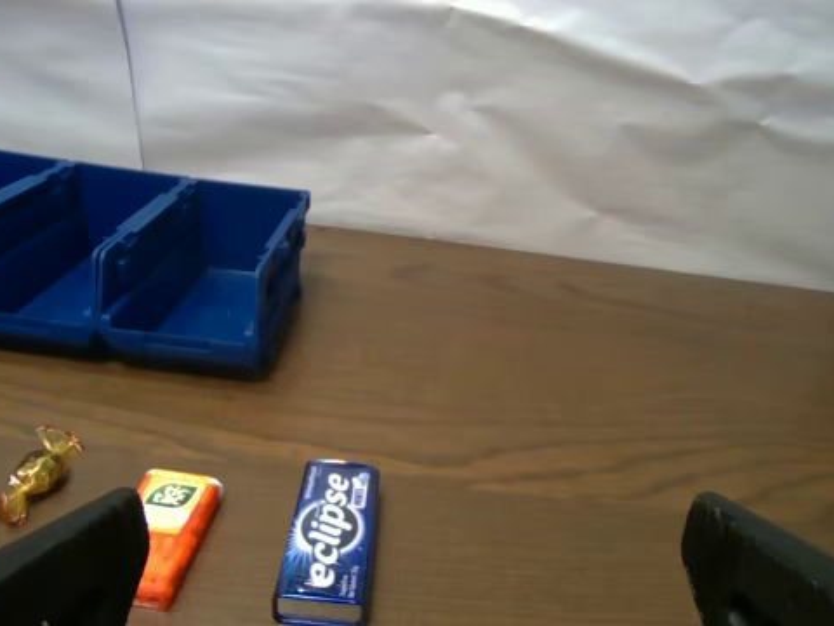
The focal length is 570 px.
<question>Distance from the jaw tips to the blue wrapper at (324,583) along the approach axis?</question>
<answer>8.1 centimetres</answer>
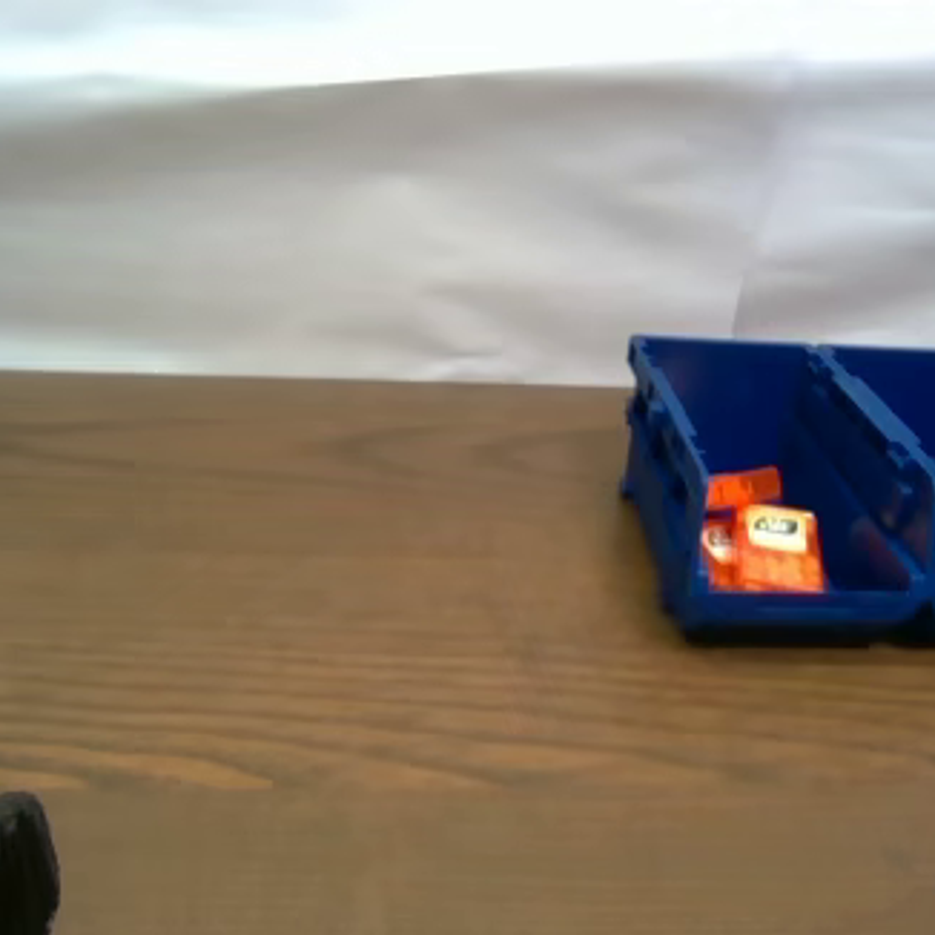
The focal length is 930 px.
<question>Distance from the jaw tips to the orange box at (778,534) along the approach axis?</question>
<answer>30.3 centimetres</answer>
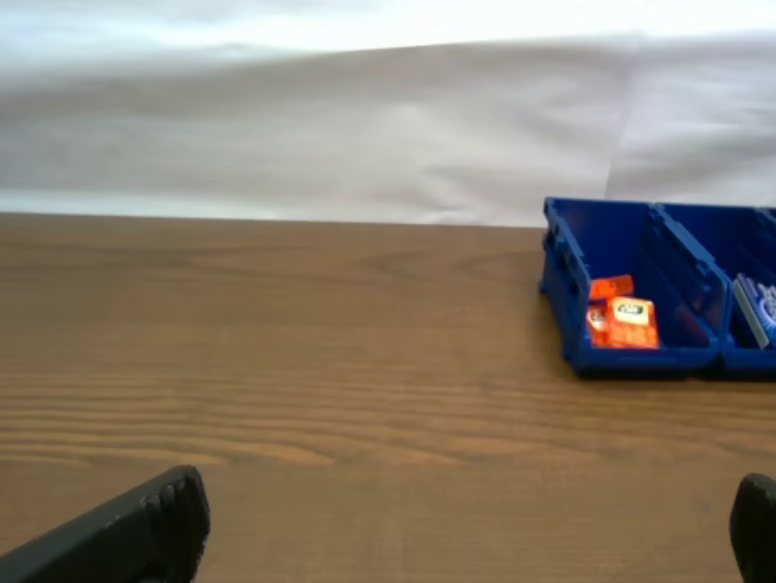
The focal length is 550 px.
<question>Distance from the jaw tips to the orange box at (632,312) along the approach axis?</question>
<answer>30.5 centimetres</answer>
